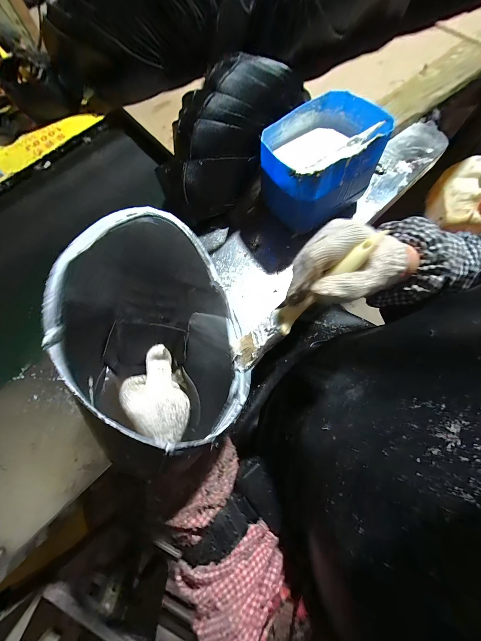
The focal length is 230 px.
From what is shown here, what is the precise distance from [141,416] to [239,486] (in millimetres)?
129

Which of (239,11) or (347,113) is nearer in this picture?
(347,113)

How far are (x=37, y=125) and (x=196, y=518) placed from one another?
94.2cm

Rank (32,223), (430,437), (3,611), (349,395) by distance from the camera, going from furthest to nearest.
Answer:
1. (32,223)
2. (3,611)
3. (349,395)
4. (430,437)

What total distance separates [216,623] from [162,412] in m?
0.179

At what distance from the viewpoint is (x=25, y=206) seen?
0.628m

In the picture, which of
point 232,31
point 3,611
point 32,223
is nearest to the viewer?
point 3,611

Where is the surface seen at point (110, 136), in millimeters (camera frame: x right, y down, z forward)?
(-342, -481, 605)

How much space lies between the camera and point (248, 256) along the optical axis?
433 mm

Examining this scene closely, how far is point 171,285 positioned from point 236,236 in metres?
0.229

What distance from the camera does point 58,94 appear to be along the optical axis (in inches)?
22.13

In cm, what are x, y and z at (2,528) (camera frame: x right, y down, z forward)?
(-34.8, 30.5, 33.2)

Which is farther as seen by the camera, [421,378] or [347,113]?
[347,113]

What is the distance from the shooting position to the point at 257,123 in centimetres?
37.9

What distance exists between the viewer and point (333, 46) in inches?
23.68

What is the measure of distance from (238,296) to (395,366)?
25.3 centimetres

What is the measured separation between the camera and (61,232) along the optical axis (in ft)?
2.318

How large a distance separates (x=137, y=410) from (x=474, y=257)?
406 millimetres

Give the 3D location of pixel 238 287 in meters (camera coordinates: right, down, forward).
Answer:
(-0.003, -0.058, 0.411)

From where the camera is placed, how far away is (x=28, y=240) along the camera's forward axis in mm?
659

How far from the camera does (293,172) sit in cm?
32.7

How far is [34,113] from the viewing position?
1.919 feet

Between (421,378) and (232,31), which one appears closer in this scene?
(421,378)
